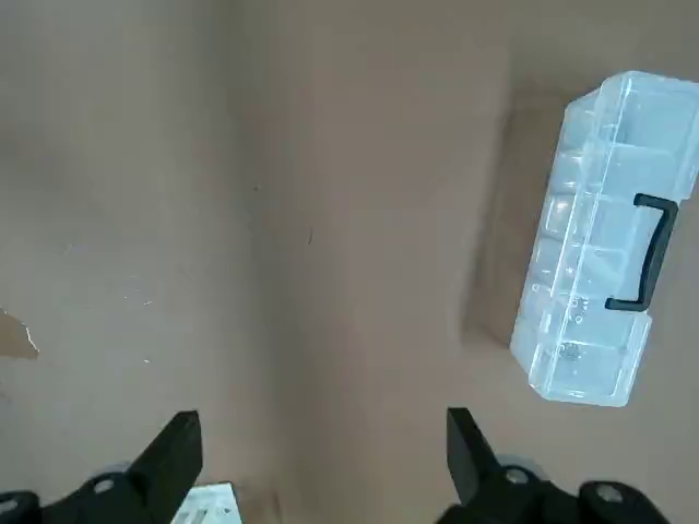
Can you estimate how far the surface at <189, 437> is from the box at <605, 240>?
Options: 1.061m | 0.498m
0.498m
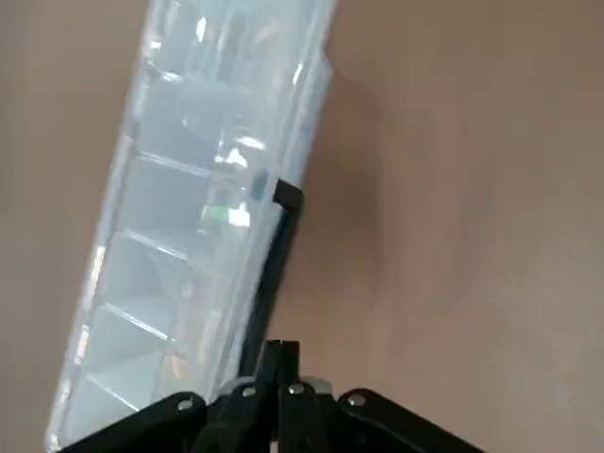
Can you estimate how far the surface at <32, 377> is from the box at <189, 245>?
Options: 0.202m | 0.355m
0.355m
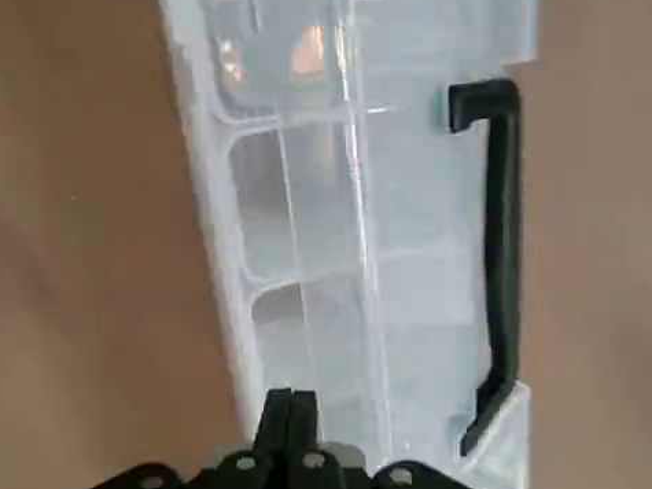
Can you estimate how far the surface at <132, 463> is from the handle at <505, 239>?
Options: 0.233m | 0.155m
0.233m
